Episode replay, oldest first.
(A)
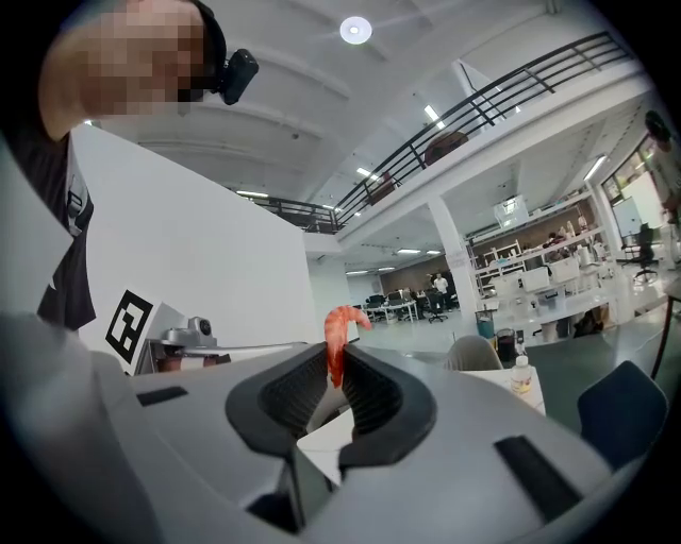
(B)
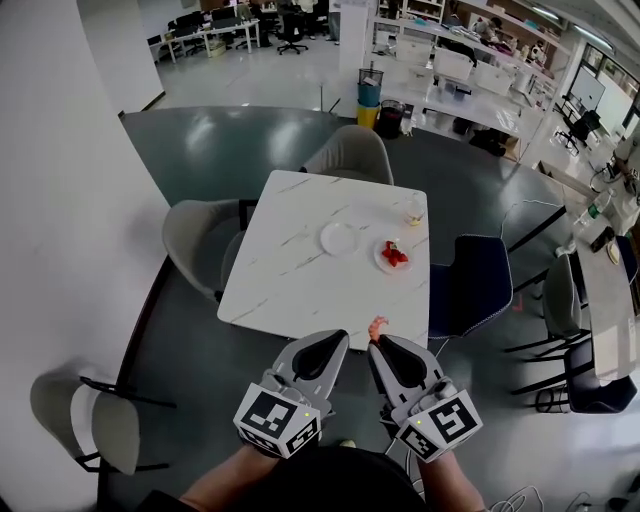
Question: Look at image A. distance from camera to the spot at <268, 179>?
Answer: 5.12 m

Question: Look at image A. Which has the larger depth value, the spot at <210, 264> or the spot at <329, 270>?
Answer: The spot at <329, 270>

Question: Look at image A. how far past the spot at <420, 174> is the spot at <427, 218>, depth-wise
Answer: 0.99 m

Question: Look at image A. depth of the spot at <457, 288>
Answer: 1.97 m

